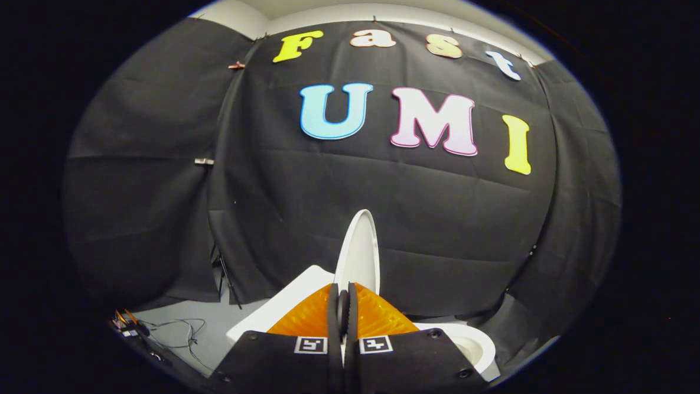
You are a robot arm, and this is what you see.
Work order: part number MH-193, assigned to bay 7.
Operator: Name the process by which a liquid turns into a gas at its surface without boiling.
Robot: Evaporation
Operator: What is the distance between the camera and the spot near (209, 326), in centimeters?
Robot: About 61 centimetres.
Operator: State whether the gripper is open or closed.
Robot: The gripper looks closed, with its fingers pinched around a thin white object.
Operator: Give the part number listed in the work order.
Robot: The part number is MH-193.
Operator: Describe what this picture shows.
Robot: A fisheye view shows a gripper with orange fingers holding a white, plate-like object upright in front of a black curtain with colourful letters spelling "Fast UMI".
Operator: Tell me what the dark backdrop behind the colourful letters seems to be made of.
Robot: It seems to be made of black fabric.
